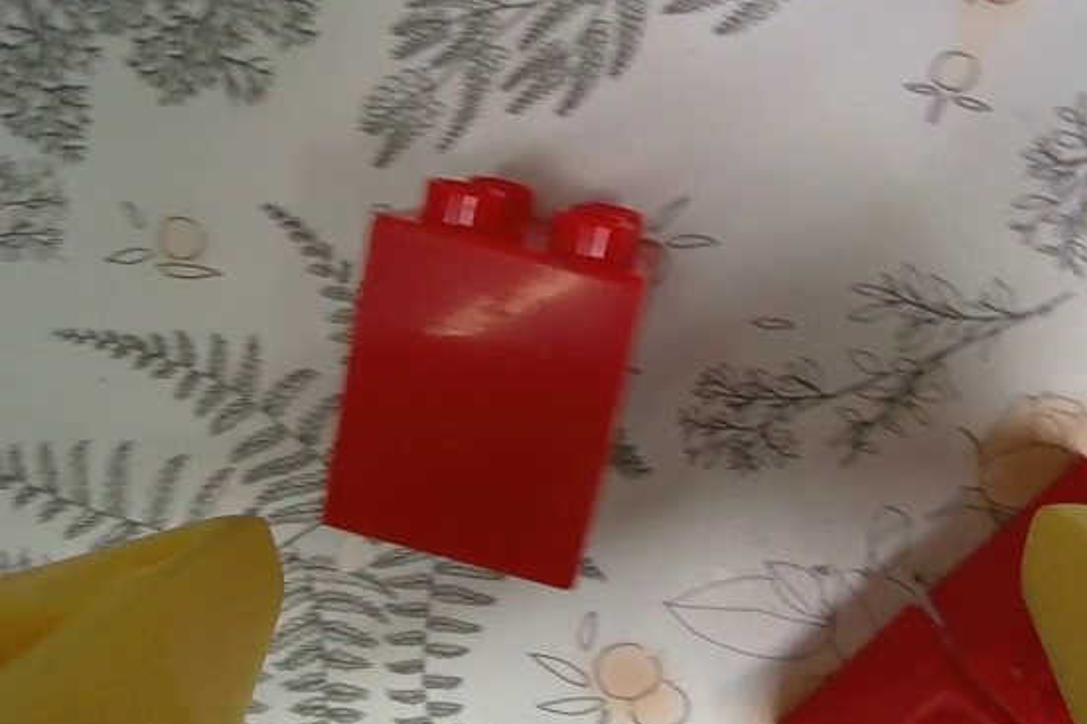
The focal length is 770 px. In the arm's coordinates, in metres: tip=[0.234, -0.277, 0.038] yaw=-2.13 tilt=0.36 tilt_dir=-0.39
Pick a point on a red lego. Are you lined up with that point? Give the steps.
Red lego: pixel (498, 318)
Spot straight below the gripper: (662, 471)
Offset right in the image: about -0.016 m
Offset up in the image: about 0.030 m
Image right, in the arm's axes = (cos(yaw), sin(yaw)) = (cos(-2.13), sin(-2.13)) = (-0.531, -0.848)
Image up, in the arm's axes = (-sin(yaw), cos(yaw)) = (0.848, -0.531)
Move = offset right * image right + offset up * image up = -0.016 * (-0.531, -0.848) + 0.030 * (0.848, -0.531) = (0.034, -0.002) m
Goal = tip + move = (0.234, -0.277) + (0.034, -0.002) = (0.268, -0.279) m
Length of the move = sqrt(0.034^2 + (-0.002)^2) = 0.034 m
Lined up (within 0.02 m)? 0.034 >= 0.02, so no
